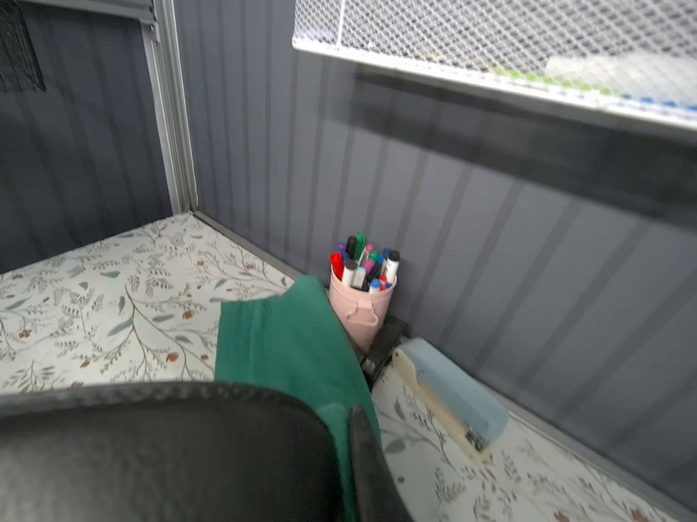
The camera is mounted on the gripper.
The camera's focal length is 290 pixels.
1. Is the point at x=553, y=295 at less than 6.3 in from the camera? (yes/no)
No.
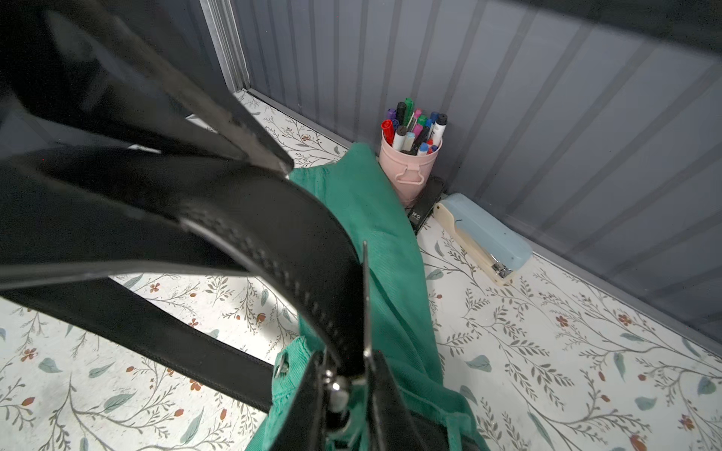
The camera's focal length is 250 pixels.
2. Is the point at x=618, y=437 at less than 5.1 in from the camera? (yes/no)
No.
